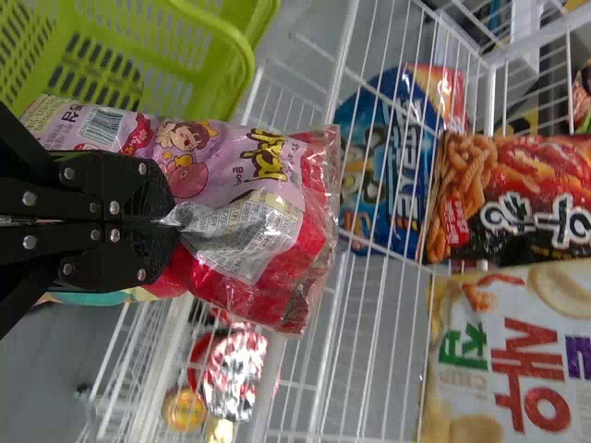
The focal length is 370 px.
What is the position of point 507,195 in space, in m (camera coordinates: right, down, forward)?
(0.195, -0.023, 0.339)

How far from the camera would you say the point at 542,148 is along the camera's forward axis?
34.5cm

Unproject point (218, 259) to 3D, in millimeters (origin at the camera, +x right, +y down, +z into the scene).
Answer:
(-39, 20, 177)

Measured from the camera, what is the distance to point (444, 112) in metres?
0.470

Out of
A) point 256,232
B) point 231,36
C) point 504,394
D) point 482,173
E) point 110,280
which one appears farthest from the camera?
point 482,173

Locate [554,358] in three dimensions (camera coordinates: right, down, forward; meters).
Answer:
(0.182, 0.100, 0.258)

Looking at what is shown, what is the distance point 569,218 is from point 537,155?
0.226ft

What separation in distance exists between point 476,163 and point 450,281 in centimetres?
12.2

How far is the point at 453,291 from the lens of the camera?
0.350 metres

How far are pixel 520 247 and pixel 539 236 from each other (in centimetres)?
1.8

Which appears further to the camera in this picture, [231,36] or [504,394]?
[504,394]

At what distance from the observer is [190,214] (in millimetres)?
175

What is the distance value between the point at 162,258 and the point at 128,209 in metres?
0.028

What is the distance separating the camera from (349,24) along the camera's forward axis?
14.65 inches

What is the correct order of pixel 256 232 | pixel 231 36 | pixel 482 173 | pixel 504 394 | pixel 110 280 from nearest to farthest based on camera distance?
pixel 110 280, pixel 256 232, pixel 231 36, pixel 504 394, pixel 482 173

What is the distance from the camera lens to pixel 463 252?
1.154ft

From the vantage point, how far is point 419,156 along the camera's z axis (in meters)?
0.449

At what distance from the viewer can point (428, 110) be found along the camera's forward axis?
464 mm

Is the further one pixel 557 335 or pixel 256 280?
pixel 557 335

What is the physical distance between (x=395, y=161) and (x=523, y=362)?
0.876 ft

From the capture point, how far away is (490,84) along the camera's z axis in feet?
1.684

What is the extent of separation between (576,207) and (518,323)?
11.5 cm

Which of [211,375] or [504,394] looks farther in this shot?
[211,375]
